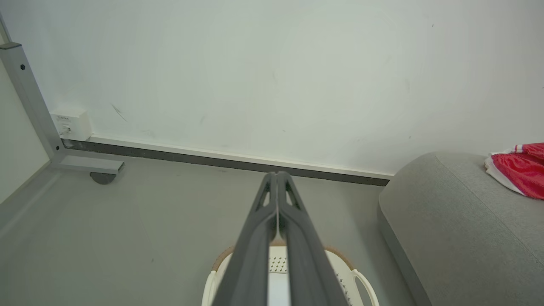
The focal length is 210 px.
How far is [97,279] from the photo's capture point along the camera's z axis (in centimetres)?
45.1

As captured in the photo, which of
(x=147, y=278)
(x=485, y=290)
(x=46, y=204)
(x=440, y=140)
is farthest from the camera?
(x=440, y=140)

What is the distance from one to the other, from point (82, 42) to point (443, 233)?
1.028 meters

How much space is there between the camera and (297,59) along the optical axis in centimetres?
59.7

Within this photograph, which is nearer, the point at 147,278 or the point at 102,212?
the point at 147,278

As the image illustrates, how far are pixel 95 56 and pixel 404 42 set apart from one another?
0.880 metres

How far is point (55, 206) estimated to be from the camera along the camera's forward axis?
55.6cm

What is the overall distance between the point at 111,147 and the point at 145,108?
8.43 inches

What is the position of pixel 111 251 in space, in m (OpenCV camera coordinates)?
(-0.403, 0.225, 0.503)

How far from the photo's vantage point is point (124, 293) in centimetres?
44.3

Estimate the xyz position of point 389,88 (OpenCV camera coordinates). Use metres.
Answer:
(0.380, -0.239, 0.664)

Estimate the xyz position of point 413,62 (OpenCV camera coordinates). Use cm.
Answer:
(43.2, -30.4, 61.7)

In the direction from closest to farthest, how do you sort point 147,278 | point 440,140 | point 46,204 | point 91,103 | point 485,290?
point 485,290 < point 147,278 < point 46,204 < point 91,103 < point 440,140

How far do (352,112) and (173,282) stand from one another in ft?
2.372

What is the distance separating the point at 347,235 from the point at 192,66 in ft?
2.372

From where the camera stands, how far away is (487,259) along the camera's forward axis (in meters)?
0.364

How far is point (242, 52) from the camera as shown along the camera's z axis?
0.579 m

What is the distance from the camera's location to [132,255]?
50.7 centimetres

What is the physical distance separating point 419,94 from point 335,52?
1.099 feet

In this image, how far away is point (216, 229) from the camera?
0.614m

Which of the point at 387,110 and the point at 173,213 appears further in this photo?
the point at 387,110

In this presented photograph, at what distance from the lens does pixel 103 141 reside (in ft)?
2.317

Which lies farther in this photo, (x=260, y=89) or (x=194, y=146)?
(x=194, y=146)
